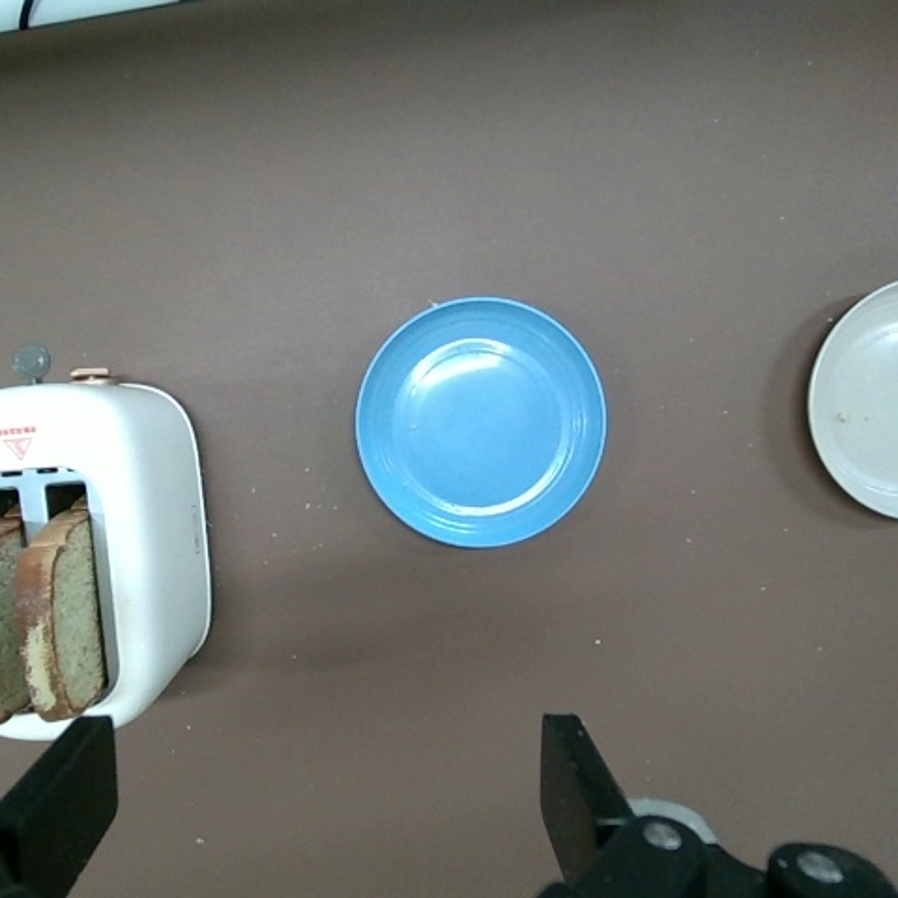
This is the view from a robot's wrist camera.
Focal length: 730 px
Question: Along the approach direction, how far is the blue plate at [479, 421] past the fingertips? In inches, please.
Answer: 17.1 in

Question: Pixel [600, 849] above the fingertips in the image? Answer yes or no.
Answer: no

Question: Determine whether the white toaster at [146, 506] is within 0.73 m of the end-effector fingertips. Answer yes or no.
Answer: yes

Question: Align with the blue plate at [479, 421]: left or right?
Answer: right

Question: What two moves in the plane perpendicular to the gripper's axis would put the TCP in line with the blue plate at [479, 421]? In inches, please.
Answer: 3.7 in right, 2.1 in up

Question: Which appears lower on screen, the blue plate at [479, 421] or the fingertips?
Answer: the fingertips

